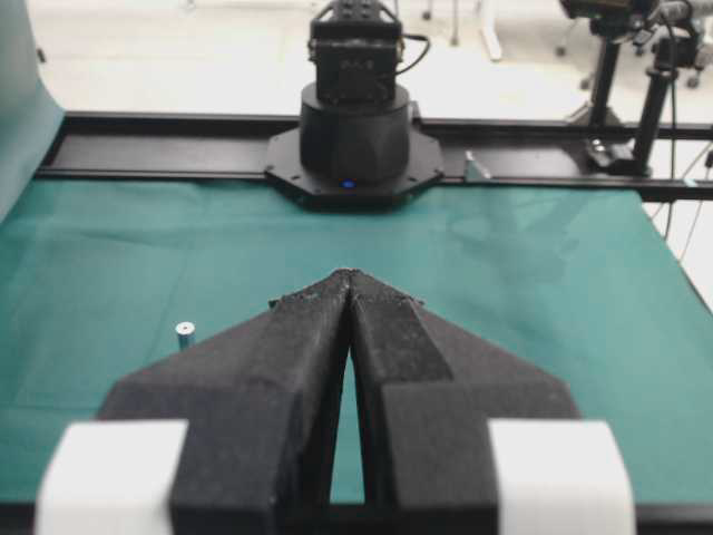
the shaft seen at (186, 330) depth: 48.6cm.
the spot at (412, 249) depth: 65.4cm.
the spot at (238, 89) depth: 290.0cm.
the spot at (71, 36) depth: 334.3cm.
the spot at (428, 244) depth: 66.0cm.
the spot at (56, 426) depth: 46.5cm.
